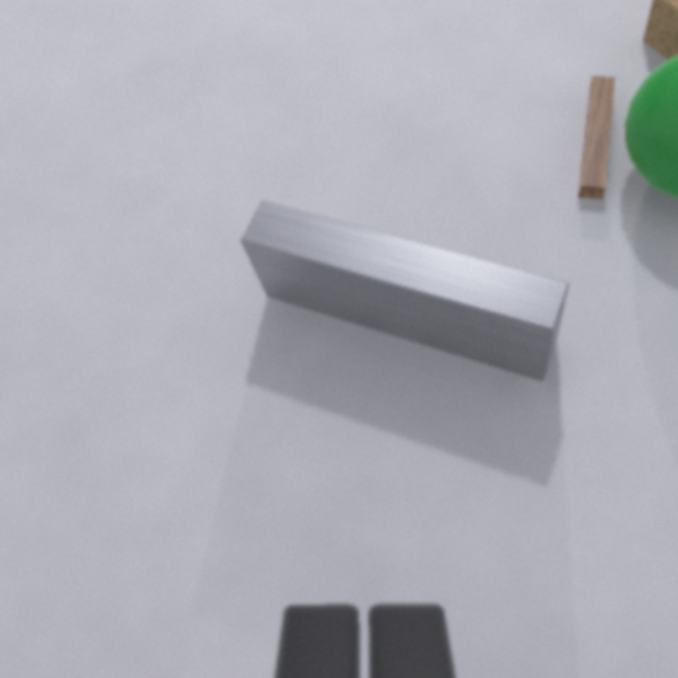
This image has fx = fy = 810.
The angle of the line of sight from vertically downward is 27 degrees.
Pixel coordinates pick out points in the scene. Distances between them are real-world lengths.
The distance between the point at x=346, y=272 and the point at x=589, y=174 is 13.9 cm.
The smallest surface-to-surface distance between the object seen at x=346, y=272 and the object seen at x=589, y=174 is 7.7 cm.
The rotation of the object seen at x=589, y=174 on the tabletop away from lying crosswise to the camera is 78 degrees.
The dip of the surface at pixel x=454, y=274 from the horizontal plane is 0 degrees.
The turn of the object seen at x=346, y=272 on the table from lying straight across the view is 23 degrees.
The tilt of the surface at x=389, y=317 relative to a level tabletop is 90 degrees.
